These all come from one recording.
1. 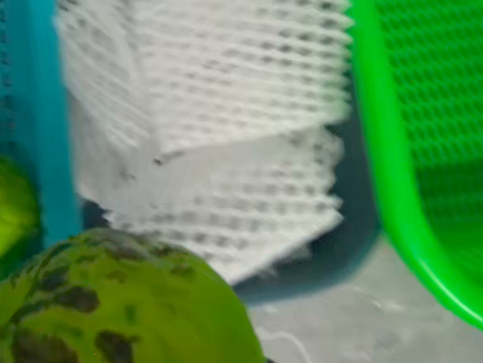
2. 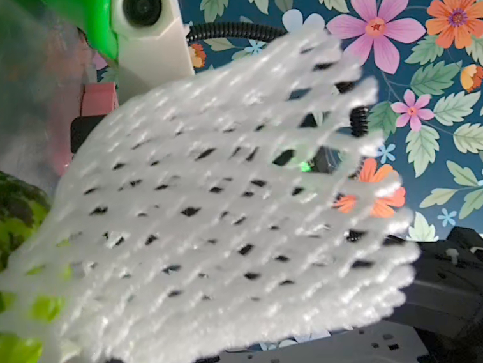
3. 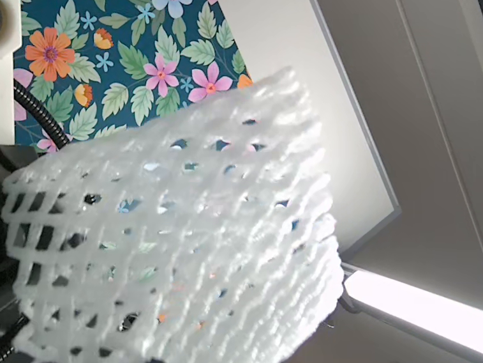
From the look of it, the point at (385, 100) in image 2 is 32.3 inches from the camera.
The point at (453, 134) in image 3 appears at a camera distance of 81.8 inches.
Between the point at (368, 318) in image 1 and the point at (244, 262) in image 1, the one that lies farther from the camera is the point at (368, 318) in image 1.
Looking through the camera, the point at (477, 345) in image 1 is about 12.6 inches away.
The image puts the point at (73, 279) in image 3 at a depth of 4.2 inches.
